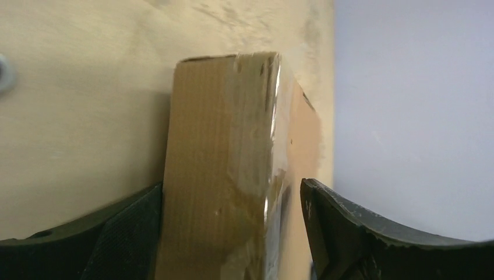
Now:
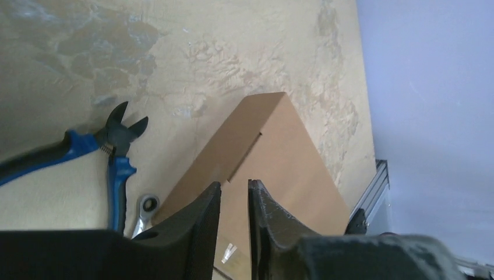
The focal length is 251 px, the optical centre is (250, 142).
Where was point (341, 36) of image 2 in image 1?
[320, 58]
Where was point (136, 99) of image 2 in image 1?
out of view
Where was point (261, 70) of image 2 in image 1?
[246, 22]
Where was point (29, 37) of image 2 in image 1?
out of view
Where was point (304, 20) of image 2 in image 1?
[295, 14]
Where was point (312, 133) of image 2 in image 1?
hidden
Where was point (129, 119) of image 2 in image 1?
out of view
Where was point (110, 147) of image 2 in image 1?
out of view
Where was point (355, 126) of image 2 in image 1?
[321, 160]
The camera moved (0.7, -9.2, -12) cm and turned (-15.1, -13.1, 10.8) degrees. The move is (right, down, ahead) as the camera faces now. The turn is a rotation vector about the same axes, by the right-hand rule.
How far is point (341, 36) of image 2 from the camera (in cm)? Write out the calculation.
In image 1: (320, 58)
Lens distortion: small
With the camera's turn undone = (320, 58) rotated by (15.1, 13.1, -10.8) degrees = (375, -60)
Shift in y = -60 - 36 = -96 px
Pixels from centre = -60 - 142 = -202 px
Depth = (focal length · move down - pixels from centre · move ahead) / shift = (251 · (-9.2) - (-202) · (-12)) / (-96) = (-2309.2 - 2424) / (-96) = -4733.2 / (-96) = 49.3 cm
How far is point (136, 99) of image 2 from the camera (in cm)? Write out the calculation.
In image 1: out of view, so can't triangulate
Estimated depth ≈ 22.1 cm
